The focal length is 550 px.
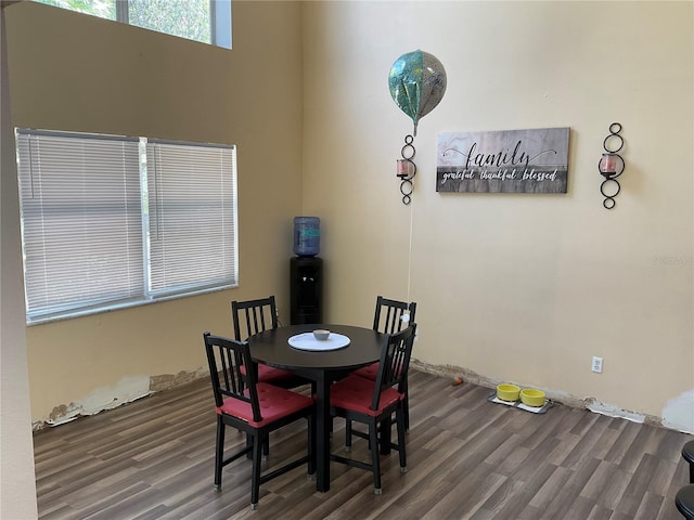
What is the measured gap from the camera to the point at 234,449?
11.2 feet

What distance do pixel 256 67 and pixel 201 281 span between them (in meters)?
1.97

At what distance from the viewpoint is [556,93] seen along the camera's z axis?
158 inches

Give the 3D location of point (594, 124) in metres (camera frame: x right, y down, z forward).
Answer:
(1.76, -0.97, 3.87)

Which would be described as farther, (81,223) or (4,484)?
(81,223)

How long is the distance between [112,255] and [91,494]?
1.69 metres

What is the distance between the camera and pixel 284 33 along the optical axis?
16.8ft

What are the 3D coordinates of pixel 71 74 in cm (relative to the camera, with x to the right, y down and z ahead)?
(-181, -122, 358)

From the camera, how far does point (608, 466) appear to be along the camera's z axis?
325 centimetres

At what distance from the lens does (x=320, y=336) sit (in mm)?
3336

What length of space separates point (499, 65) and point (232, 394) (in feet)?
10.5

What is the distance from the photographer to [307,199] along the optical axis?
553cm

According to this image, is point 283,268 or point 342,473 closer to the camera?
point 342,473

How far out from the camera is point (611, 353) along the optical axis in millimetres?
3941

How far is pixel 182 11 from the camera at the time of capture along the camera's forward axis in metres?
4.41

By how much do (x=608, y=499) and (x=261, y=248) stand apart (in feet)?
11.2

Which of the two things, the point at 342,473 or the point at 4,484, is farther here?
the point at 342,473

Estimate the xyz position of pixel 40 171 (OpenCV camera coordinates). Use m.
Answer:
(-1.96, -0.57, 3.49)

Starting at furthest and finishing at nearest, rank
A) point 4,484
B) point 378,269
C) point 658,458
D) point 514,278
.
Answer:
point 378,269, point 514,278, point 658,458, point 4,484

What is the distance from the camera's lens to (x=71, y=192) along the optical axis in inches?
144

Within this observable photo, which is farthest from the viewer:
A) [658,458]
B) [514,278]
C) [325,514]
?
[514,278]

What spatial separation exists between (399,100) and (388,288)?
1.83 m

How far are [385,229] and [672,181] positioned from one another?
2.31 meters
